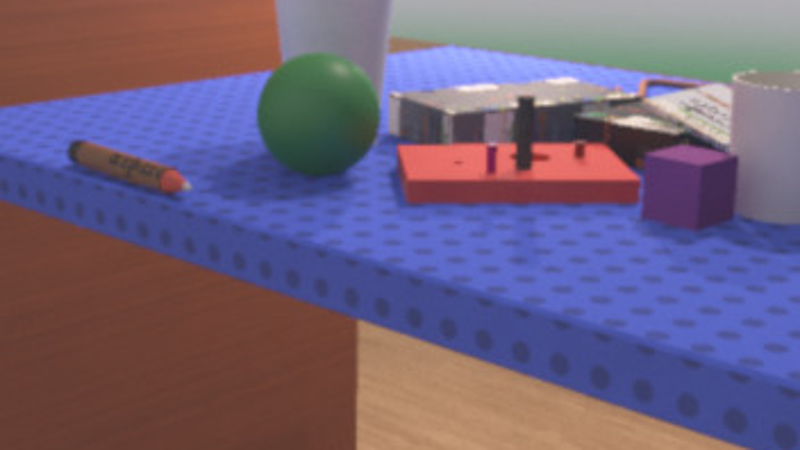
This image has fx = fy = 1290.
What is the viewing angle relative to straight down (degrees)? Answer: 74
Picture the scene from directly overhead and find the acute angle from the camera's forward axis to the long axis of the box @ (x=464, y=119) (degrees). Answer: 60
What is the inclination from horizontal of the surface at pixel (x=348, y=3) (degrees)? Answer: 84
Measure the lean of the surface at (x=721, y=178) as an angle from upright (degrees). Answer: 0
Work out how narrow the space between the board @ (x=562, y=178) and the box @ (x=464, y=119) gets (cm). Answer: 2.3
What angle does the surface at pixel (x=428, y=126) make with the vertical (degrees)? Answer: 0
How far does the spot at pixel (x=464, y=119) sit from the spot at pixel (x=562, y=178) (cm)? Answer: 11.5
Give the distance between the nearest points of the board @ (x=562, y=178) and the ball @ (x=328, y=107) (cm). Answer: 1.6
